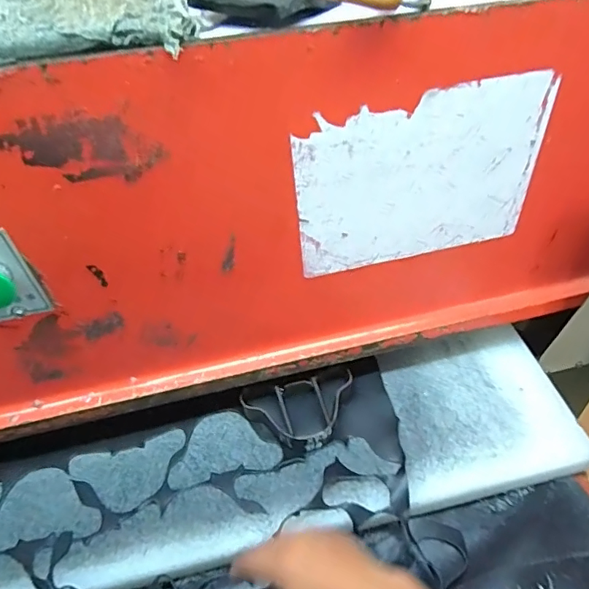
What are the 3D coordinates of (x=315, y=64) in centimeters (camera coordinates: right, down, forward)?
(2.0, -16.7, 41.9)

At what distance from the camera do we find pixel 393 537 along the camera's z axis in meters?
0.518

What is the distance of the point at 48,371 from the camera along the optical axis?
0.547 metres

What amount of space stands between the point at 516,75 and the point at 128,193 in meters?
0.347

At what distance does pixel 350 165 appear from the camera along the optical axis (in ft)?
1.573

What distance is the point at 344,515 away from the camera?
50.8cm

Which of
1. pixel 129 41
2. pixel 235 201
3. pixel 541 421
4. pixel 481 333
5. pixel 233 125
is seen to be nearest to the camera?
pixel 129 41

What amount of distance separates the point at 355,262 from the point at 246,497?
0.289m

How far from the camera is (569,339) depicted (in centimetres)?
65.2

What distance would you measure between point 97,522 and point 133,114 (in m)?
0.413

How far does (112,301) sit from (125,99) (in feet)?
0.616

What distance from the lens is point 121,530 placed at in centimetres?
51.7

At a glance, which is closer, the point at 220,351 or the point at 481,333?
the point at 220,351

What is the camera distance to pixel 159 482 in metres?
0.558

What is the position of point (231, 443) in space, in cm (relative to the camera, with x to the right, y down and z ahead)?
(-7.6, 18.8, 59.4)

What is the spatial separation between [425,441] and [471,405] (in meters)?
0.087

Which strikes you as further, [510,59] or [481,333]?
[481,333]

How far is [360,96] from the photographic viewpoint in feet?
1.451

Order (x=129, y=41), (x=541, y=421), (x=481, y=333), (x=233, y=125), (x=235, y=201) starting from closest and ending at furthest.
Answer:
(x=129, y=41) → (x=233, y=125) → (x=235, y=201) → (x=541, y=421) → (x=481, y=333)

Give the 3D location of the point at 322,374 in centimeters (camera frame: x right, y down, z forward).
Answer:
(4.0, 10.9, 63.0)

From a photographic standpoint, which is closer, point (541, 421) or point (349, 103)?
point (349, 103)

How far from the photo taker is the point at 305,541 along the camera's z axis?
36.8 cm

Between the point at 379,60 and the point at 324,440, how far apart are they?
388 mm
